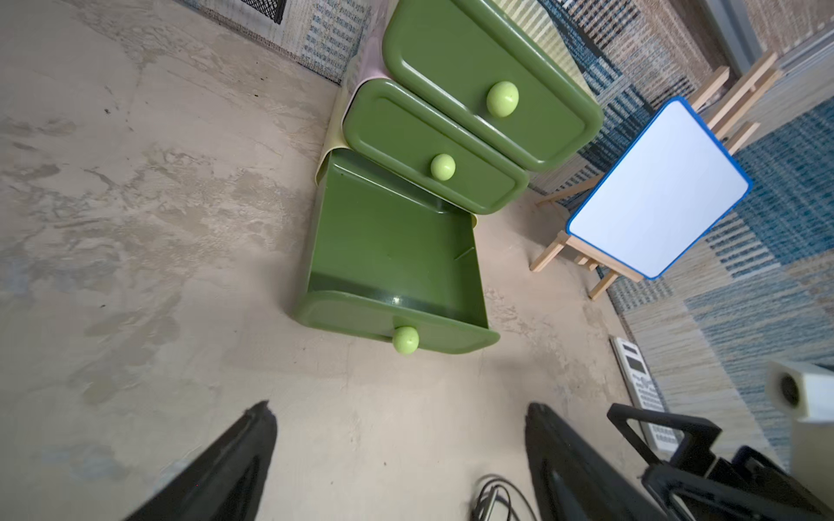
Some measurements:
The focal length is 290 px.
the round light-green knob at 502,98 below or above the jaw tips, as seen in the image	above
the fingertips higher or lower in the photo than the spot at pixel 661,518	higher
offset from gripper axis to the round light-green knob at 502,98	right: 7.4 centimeters, then up: 8.6 centimeters
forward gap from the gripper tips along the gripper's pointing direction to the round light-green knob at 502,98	17.8 centimeters
